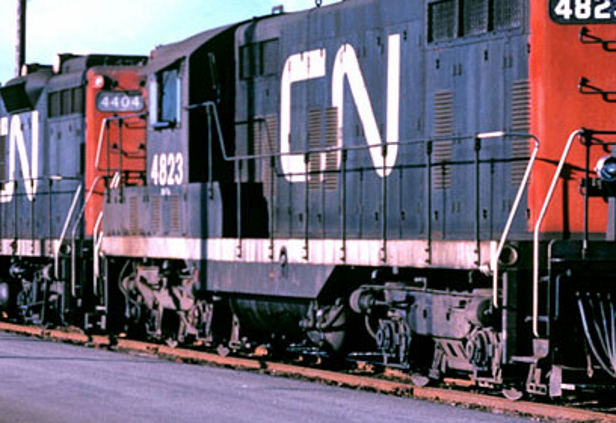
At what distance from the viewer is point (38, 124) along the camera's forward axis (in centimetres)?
2507

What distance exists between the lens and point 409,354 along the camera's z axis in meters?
15.1

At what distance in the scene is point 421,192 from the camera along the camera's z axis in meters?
14.9

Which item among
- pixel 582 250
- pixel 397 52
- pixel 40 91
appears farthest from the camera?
pixel 40 91

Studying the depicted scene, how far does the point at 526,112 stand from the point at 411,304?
7.76 ft

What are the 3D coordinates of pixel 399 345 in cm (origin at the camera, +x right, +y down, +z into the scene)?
(88, 129, 1516)

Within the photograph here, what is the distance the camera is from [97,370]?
16821 millimetres

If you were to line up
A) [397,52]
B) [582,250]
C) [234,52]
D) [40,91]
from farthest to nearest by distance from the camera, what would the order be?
[40,91]
[234,52]
[397,52]
[582,250]

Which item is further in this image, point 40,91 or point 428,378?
point 40,91

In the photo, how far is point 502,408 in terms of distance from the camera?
13.4 m

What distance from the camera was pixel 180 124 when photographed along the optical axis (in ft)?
63.7

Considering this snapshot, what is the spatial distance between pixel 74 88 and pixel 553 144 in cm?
1163

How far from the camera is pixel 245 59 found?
60.5 ft

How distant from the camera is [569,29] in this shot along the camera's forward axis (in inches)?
522

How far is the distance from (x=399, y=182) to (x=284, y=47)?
3074 mm

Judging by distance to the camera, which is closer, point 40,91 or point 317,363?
point 317,363

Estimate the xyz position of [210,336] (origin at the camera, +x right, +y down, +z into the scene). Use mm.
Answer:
(-1220, 1558, 19370)

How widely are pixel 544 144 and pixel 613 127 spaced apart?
640mm

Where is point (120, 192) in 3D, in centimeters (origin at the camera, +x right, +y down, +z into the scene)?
(-261, -26, 2132)

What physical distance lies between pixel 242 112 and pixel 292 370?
3353mm

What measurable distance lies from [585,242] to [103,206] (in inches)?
424

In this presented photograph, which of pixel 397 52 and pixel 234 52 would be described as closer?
pixel 397 52

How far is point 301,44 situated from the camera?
17.2 m
